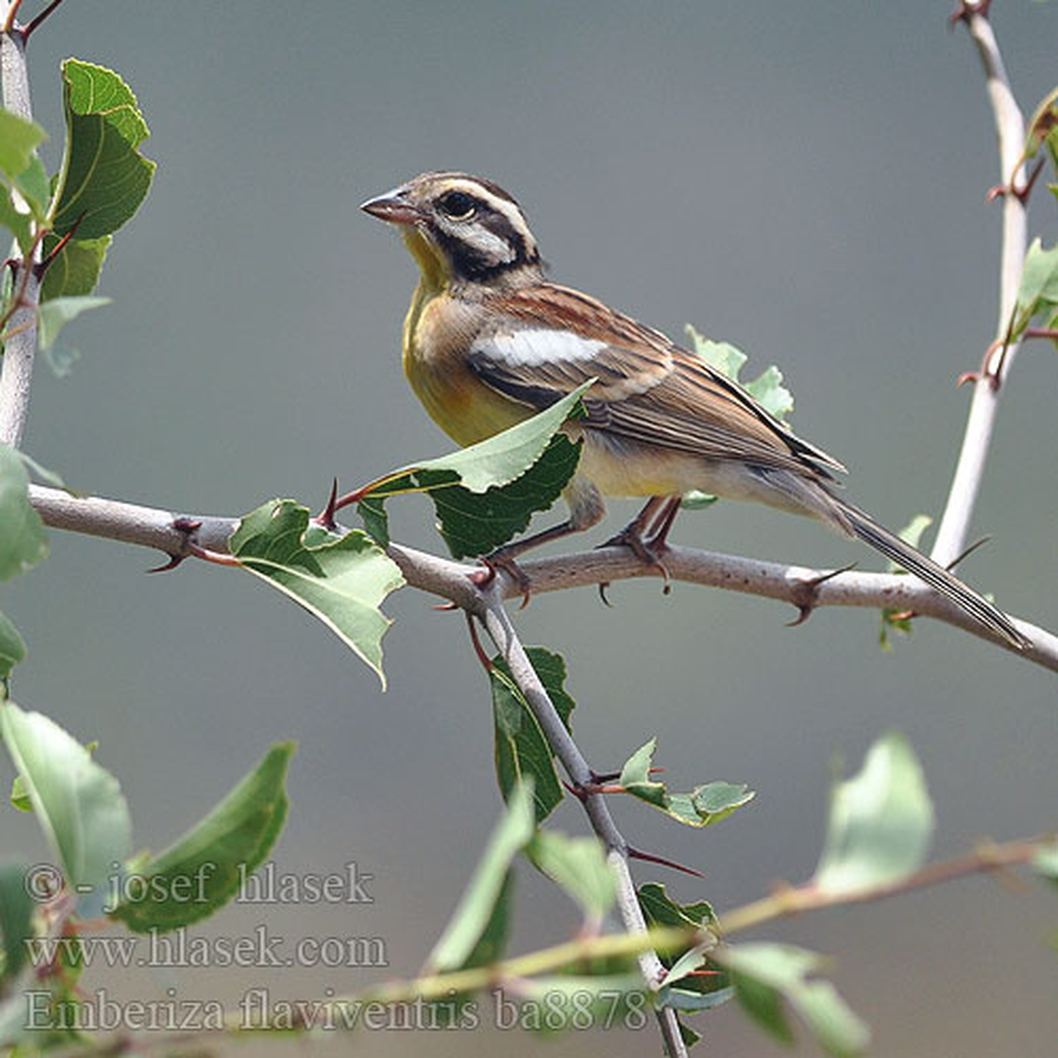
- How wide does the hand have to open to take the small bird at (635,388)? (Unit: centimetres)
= 5.4
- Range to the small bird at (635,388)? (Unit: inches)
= 17.8
